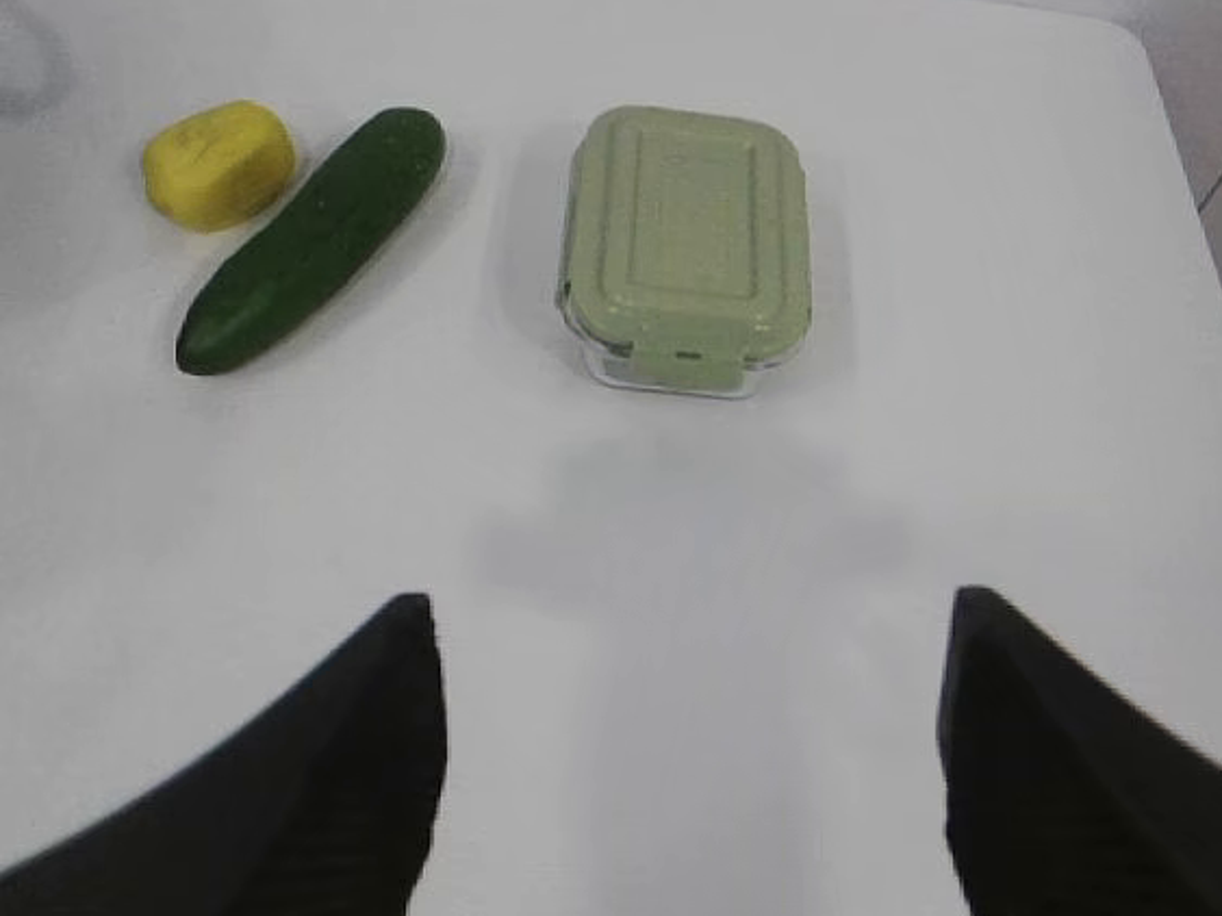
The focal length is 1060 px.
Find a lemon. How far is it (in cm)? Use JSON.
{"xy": [220, 166], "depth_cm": 47.2}
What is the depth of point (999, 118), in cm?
61.5
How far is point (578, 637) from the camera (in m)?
0.419
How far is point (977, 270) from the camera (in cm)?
55.1
